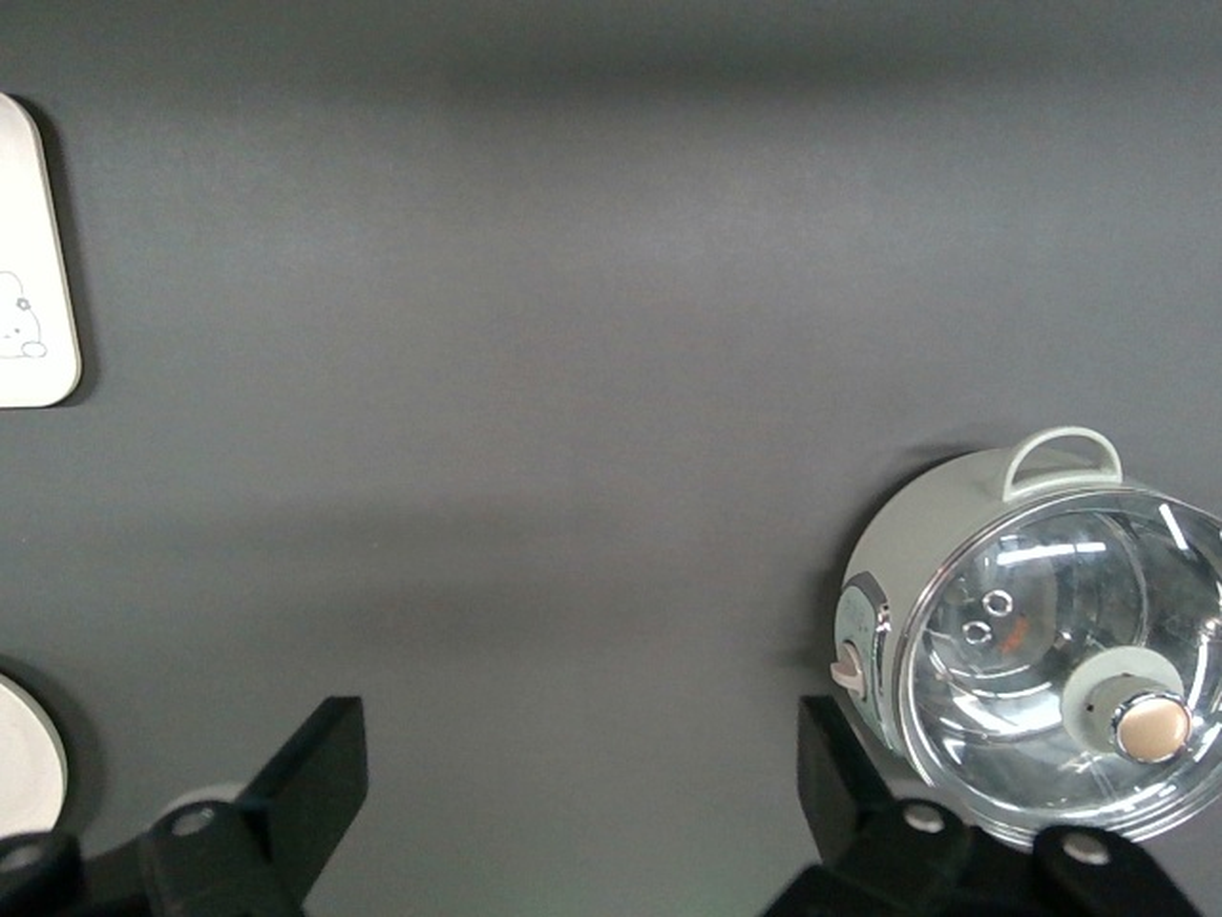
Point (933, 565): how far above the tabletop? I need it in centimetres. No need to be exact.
11 cm

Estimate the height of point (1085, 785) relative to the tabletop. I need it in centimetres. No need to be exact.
10 cm

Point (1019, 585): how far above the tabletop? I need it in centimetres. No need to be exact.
8 cm

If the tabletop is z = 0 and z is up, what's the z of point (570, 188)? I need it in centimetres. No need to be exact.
0 cm

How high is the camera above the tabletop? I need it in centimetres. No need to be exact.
55 cm

